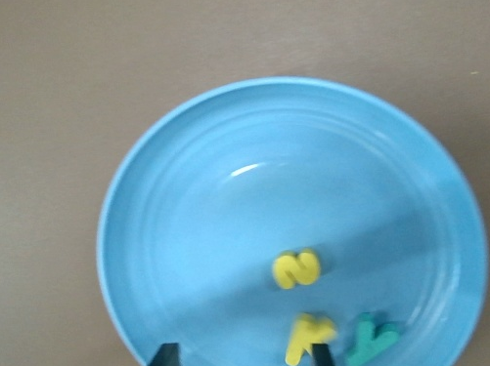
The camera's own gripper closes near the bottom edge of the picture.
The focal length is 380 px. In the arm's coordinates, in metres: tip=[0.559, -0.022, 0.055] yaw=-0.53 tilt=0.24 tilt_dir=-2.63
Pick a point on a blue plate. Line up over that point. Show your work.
Blue plate: at (266, 166)
Spot straight below the gripper: (261, 299)
Gap right in the picture ~ 0.004 m
Gap up in the picture ~ 0.076 m
Picture right, in the arm's axes = (cos(yaw), sin(yaw)) = (cos(-0.53), sin(-0.53)) = (0.863, -0.506)
Picture up, in the arm's axes = (-sin(yaw), cos(yaw)) = (0.506, 0.863)
Move = gap right * picture right + gap up * picture up = 0.004 * (0.863, -0.506) + 0.076 * (0.506, 0.863) = (0.042, 0.064) m
New position = tip + move = (0.559, -0.022) + (0.042, 0.064) = (0.601, 0.042) m
Distance to move = sqrt(0.042**2 + 0.064**2) = 0.077 m
Lined up before moving (within 0.02 m)? 0.077 >= 0.02, so no
